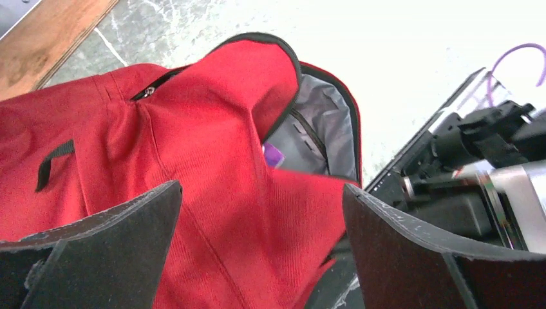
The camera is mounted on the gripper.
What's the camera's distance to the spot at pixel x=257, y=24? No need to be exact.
46 centimeters
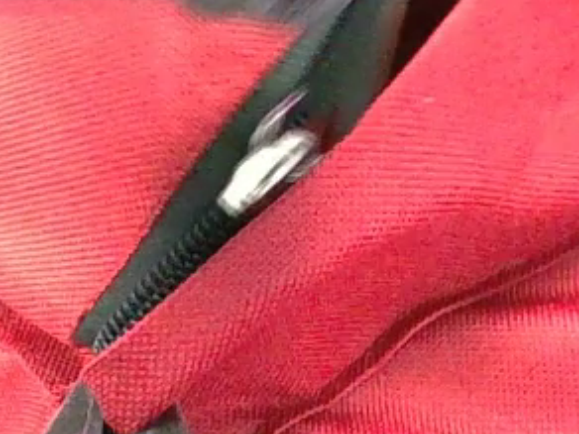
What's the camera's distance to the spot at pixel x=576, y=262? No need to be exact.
17 centimeters
